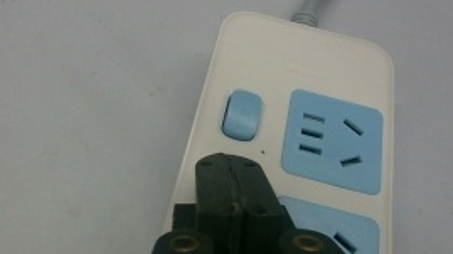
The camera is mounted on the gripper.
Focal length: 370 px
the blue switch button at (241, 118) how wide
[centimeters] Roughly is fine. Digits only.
1

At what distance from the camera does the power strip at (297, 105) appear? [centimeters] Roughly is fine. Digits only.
13

